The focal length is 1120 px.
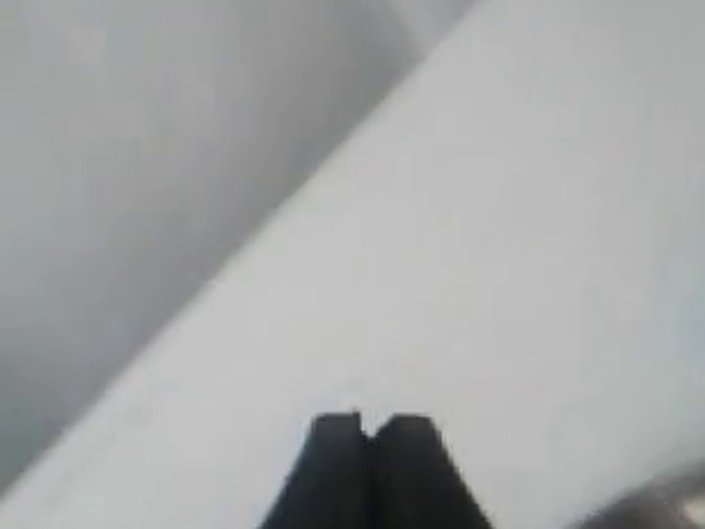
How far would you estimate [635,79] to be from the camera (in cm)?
59.9

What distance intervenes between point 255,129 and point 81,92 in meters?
0.122

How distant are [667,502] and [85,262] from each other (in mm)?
343

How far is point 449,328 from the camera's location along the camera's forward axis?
1.616ft

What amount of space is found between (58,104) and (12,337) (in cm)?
11.9

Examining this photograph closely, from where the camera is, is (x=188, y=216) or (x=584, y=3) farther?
(x=584, y=3)

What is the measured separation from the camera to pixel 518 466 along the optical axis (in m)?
0.414

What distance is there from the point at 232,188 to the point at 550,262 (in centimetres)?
22.3

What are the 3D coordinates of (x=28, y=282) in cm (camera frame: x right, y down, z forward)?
(-16.2, 0.9, 56.9)

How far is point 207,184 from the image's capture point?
25.18 inches

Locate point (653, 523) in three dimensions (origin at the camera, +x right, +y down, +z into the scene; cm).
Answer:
(9.3, 8.0, 35.5)

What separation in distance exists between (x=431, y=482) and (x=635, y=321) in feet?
1.202

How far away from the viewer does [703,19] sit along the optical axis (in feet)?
2.039

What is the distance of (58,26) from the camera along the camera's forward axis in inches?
21.45

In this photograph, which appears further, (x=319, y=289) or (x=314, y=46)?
(x=314, y=46)

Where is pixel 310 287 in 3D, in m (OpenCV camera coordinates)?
(-0.021, 0.011, 0.562)

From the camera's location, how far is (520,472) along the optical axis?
41.2 centimetres

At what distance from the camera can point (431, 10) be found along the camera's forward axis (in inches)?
29.14

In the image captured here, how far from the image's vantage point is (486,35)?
718 millimetres

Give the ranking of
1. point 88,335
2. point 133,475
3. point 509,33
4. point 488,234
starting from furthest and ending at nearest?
point 509,33 > point 88,335 > point 488,234 > point 133,475

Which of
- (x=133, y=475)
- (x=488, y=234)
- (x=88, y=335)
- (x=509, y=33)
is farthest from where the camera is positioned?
(x=509, y=33)

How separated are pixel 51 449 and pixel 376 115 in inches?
11.06

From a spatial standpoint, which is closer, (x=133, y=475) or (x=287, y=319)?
(x=133, y=475)
